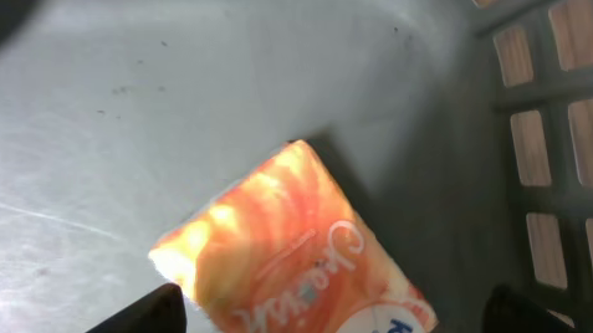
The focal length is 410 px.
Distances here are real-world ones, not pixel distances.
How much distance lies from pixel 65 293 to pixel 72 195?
2.9cm

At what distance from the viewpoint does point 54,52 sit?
4.87 inches

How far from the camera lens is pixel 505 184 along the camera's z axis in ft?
0.470

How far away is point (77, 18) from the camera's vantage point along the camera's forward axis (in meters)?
0.124

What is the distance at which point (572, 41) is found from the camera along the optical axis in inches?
4.23

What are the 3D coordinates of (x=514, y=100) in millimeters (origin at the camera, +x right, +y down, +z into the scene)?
(76, -23, 133)

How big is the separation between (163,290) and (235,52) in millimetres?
76

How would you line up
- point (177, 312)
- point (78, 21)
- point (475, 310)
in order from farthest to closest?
point (475, 310), point (78, 21), point (177, 312)

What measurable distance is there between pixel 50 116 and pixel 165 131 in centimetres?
3.2

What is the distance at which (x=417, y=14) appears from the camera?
140 mm

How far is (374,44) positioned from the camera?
0.457 ft

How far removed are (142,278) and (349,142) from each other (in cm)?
7.9

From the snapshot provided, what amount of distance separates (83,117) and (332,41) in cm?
8.1

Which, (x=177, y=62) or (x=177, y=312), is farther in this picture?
(x=177, y=62)

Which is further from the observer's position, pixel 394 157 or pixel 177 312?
pixel 394 157

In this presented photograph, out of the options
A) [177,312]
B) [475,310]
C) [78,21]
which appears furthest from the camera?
[475,310]

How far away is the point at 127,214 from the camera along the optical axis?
12.8cm

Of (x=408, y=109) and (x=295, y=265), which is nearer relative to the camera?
(x=295, y=265)

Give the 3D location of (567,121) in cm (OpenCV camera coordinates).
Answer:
(8.2, -1.4, 11.5)

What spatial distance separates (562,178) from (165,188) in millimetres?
125

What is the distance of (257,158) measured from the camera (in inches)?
5.26

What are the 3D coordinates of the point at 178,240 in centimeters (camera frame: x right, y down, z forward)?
(-3.1, 2.0, 11.0)

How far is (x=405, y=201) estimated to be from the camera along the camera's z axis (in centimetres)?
14.3
